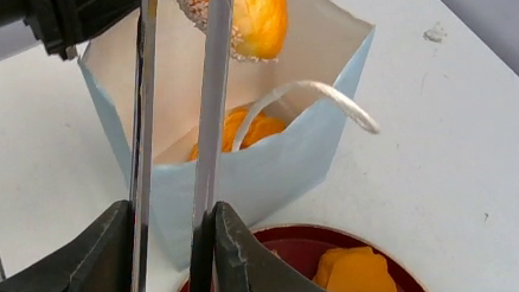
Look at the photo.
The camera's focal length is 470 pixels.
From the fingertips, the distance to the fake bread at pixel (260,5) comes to 0.099 m.
